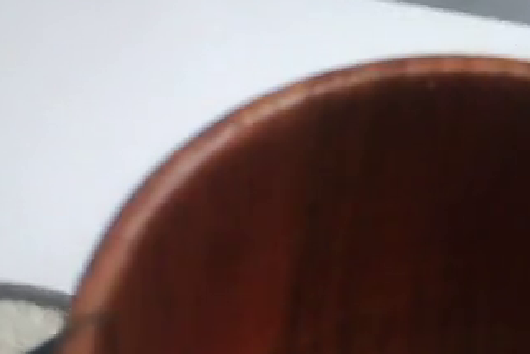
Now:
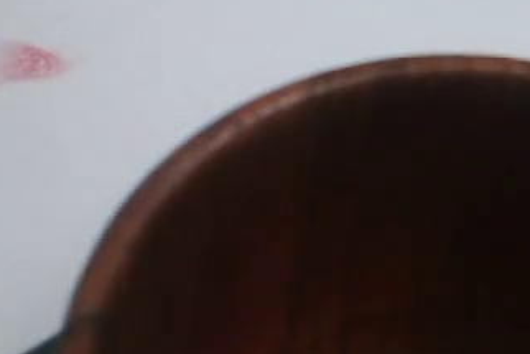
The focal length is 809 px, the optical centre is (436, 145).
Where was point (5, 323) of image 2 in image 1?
out of view
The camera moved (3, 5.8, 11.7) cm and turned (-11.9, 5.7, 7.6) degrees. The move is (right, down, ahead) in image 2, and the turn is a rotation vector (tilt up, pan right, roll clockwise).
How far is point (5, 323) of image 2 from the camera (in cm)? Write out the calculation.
Same point in image 1: out of view, so can't triangulate
Depth: about 15.4 cm
